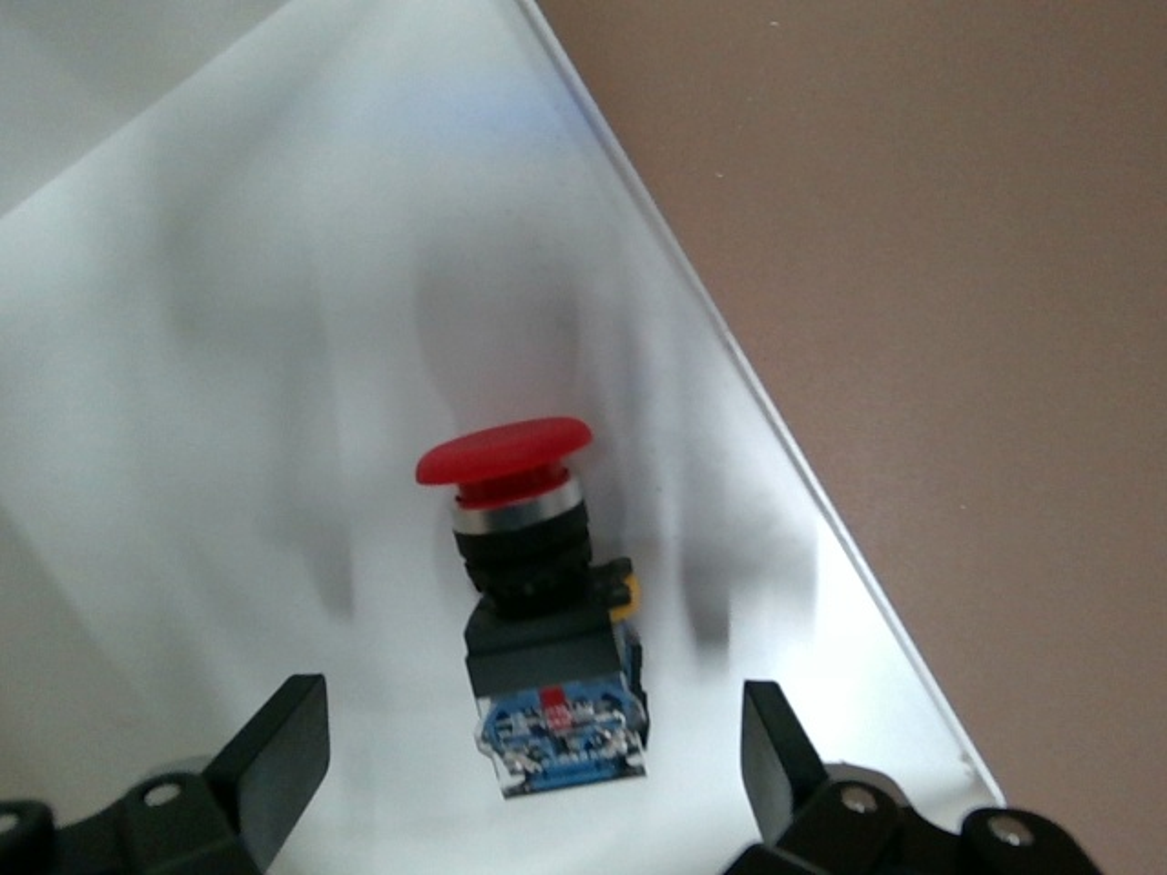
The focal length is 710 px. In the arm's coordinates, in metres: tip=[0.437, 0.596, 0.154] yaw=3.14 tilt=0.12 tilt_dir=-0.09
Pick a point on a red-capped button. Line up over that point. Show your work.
Red-capped button: at (529, 591)
Spot straight below the gripper: (541, 697)
Gap right in the image ≈ 0.000 m
Gap up in the image ≈ 0.029 m
Image right, in the arm's axes = (cos(yaw), sin(yaw)) = (cos(3.14), sin(3.14)) = (-1.000, 0.002)
Image up, in the arm's axes = (-sin(yaw), cos(yaw)) = (-0.002, -1.000)
Move = gap right × image right + gap up × image up = 0.000 × (-1.000, 0.002) + 0.029 × (-0.002, -1.000) = (0.000, -0.029) m
Target = tip + move = (0.437, 0.596) + (0.000, -0.029) = (0.437, 0.567) m
Length of the move = √(0.000² + (-0.029)²) = 0.029 m
Lined up already (within 0.02 m)? 0.029 ≥ 0.02, so no
